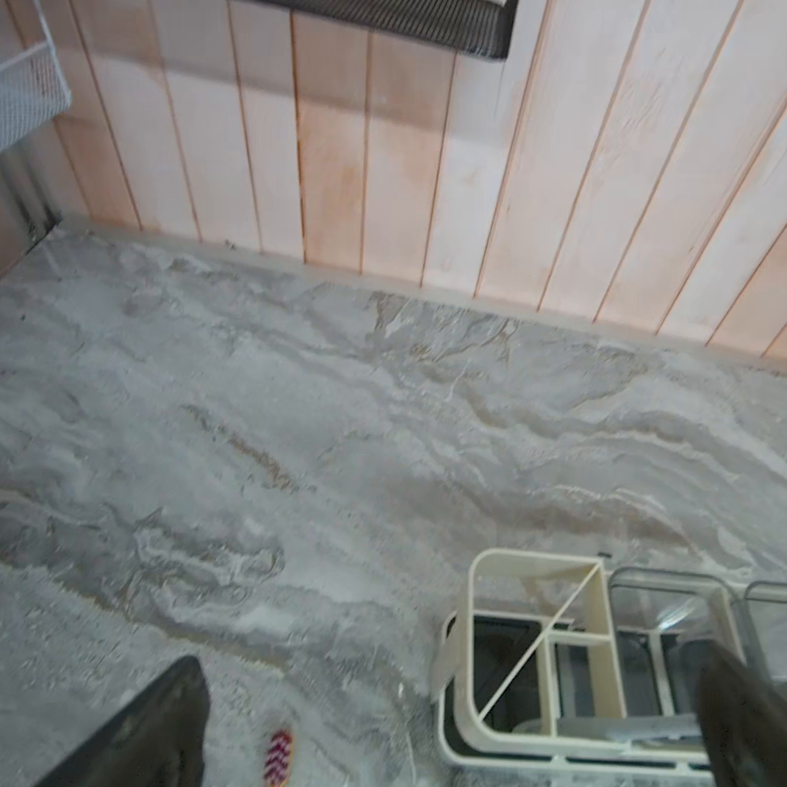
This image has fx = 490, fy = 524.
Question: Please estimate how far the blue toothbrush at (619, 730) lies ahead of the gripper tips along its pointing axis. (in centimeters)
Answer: around 6.9 cm

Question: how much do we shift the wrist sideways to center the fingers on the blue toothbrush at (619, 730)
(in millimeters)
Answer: 75 mm to the right

